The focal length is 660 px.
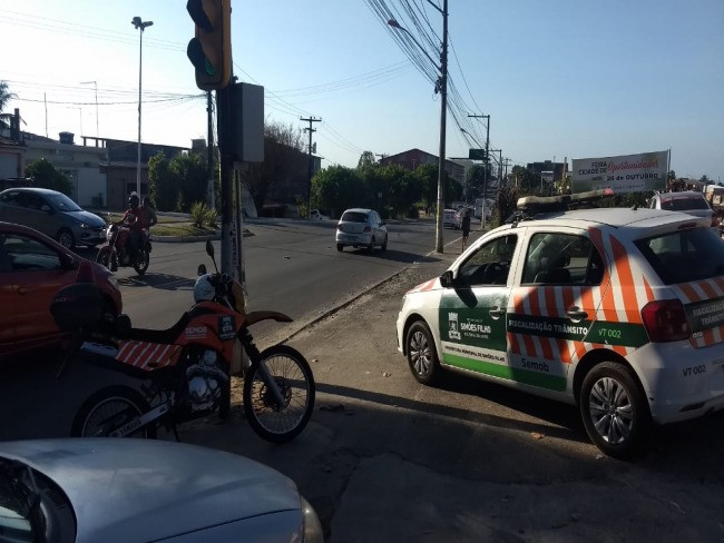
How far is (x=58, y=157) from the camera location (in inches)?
2704

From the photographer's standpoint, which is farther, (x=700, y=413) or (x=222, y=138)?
(x=222, y=138)

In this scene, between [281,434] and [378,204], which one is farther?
[378,204]

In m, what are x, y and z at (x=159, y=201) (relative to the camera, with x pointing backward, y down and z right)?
(-57.34, -6.04, -17.54)

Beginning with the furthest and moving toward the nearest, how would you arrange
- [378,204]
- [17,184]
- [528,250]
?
[378,204], [17,184], [528,250]

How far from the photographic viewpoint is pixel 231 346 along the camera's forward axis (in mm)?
5047

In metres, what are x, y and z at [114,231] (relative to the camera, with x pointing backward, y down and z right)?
(-15.63, -0.94, -5.86)

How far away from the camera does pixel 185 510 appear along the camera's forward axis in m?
2.26

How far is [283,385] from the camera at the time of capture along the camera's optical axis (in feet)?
17.3

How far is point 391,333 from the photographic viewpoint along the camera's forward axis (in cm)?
951

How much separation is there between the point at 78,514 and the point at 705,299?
168 inches

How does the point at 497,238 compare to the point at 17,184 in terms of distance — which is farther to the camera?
the point at 17,184

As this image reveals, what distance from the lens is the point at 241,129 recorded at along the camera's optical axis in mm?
6594

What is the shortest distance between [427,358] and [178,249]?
17.6 metres

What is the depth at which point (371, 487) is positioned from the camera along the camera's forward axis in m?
4.46

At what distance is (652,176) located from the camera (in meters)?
19.6

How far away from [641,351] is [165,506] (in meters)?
3.47

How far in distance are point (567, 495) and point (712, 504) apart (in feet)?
2.85

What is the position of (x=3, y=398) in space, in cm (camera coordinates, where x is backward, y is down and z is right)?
(-636, 123, -344)

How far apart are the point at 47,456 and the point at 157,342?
85.9 inches

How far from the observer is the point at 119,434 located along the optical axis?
14.9 feet

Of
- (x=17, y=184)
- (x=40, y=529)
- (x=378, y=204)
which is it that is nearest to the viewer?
(x=40, y=529)

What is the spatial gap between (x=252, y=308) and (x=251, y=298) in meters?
0.99
